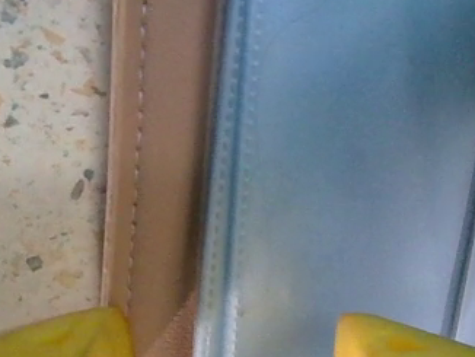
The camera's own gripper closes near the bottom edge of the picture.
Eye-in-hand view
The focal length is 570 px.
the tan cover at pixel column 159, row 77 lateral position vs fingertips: 0.9 centimetres left.
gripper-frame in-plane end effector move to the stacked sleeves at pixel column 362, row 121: 2.1 centimetres right, 3.5 centimetres up.
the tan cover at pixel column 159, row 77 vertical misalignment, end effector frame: 4.4 centimetres up.
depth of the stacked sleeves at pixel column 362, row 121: 8.8 centimetres.
